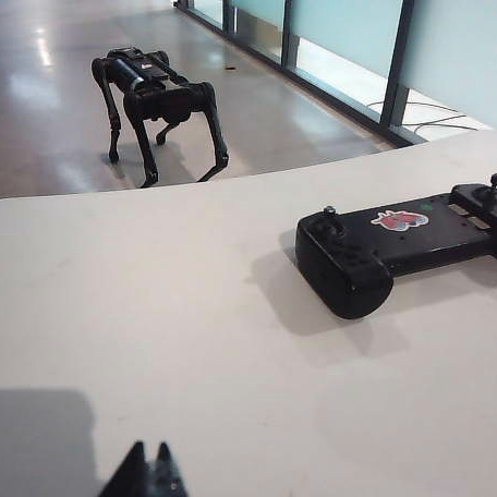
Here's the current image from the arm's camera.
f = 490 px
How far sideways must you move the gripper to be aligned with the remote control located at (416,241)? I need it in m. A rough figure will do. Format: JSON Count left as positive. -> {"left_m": -0.20}
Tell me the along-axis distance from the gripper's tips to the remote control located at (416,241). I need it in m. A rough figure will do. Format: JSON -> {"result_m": 0.32}
